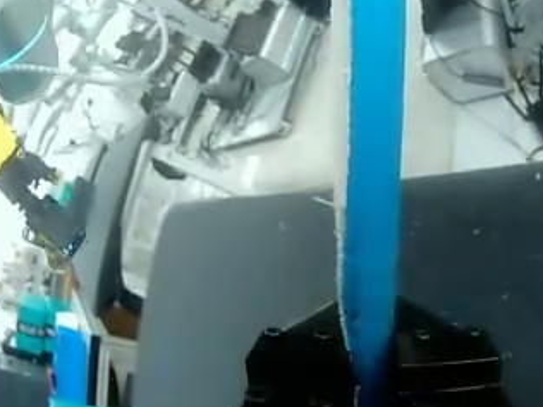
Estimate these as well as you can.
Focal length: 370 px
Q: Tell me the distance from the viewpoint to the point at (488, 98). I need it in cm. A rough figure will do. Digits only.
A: 86
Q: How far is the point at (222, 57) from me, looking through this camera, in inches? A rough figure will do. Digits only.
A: 87
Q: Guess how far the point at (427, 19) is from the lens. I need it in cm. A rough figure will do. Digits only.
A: 78
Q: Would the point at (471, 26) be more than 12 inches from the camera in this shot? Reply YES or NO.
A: YES
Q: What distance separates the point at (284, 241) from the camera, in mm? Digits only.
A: 337
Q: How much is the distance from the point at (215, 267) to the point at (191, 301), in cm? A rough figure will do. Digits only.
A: 7
